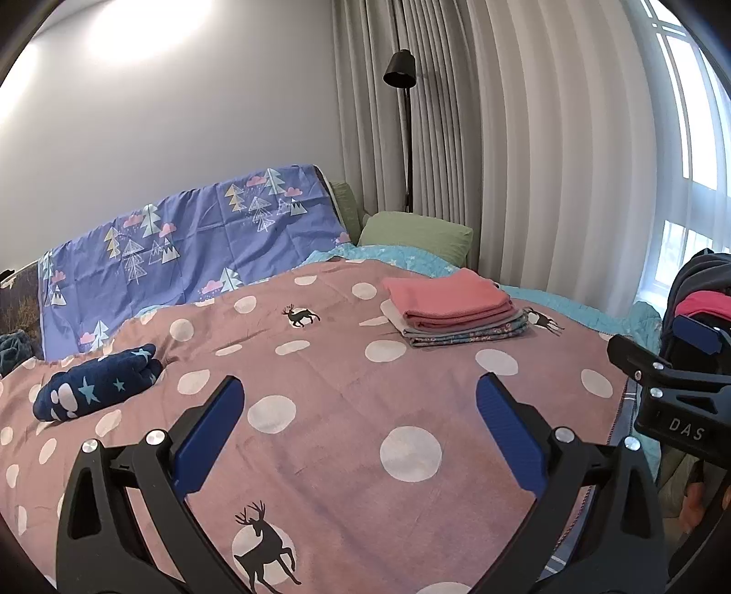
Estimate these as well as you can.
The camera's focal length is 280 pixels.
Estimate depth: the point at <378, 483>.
Approximately 9.7 inches.

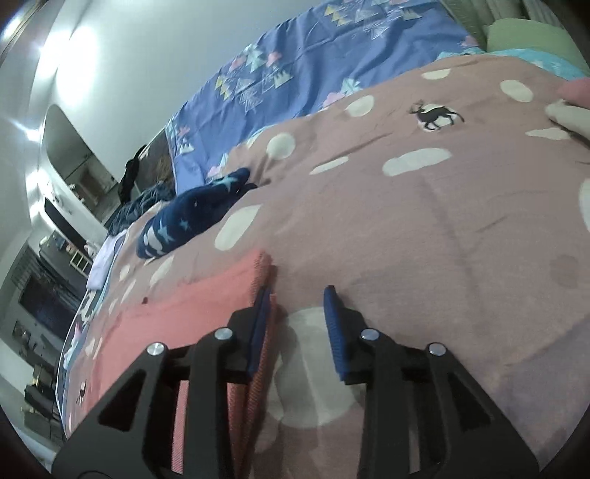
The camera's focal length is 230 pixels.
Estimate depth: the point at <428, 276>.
Approximately 3.7 inches.

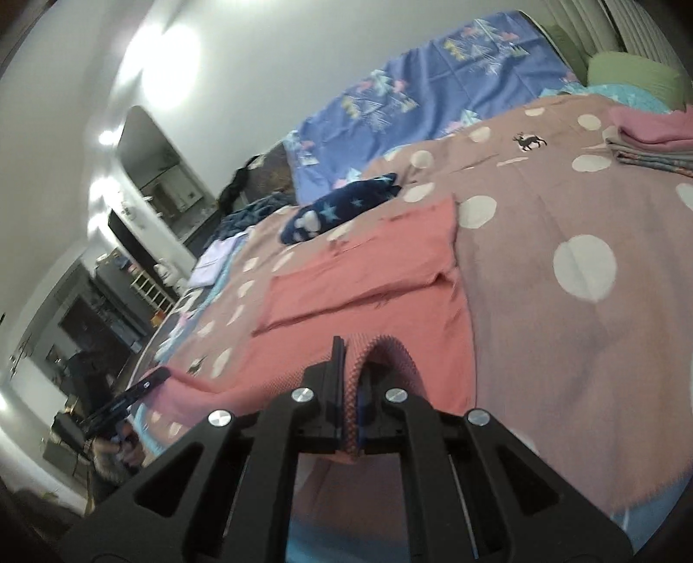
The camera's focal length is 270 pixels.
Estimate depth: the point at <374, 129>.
Approximately 43.5 inches.

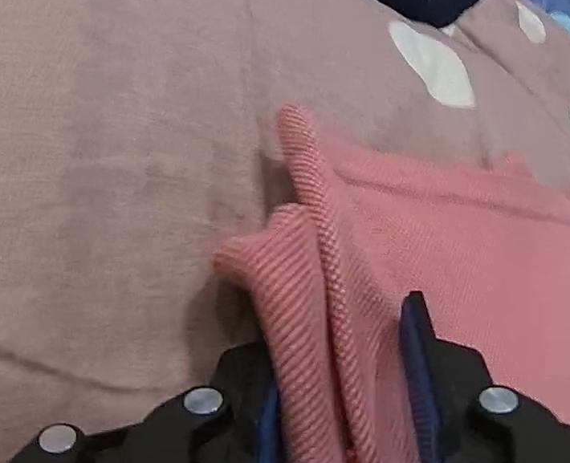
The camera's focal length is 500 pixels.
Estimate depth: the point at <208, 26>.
Approximately 6.3 inches.

